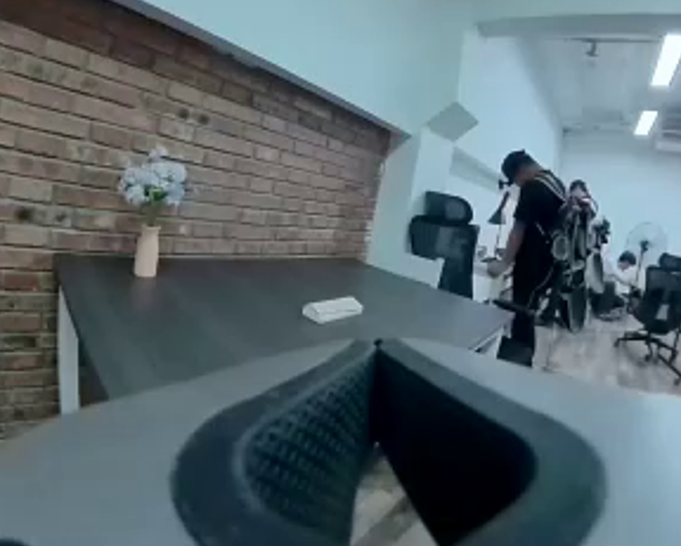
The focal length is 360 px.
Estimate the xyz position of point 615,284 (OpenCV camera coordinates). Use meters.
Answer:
(3.441, 0.353, 3.921)

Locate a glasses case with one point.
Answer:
(329, 310)

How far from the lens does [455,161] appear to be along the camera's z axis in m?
2.324

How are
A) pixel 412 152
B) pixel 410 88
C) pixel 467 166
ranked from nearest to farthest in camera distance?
pixel 410 88 → pixel 412 152 → pixel 467 166

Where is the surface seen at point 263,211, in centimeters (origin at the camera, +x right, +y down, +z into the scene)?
(-29.2, -22.3, 133.3)

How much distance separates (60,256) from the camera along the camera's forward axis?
83.3 cm

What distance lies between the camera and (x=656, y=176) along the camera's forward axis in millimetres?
4351

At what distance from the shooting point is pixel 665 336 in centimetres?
316.1

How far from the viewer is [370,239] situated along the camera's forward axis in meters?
1.924

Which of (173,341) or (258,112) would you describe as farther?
(258,112)

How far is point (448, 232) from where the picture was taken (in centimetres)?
190.3

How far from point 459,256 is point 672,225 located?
5068 millimetres

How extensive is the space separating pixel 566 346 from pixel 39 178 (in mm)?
3905

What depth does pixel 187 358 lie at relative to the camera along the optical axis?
0.611 metres

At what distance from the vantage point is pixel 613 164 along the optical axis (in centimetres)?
472.9

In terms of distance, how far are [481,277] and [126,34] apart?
2340 mm

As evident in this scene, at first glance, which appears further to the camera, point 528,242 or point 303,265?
point 528,242

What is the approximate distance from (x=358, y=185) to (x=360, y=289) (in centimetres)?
67.8
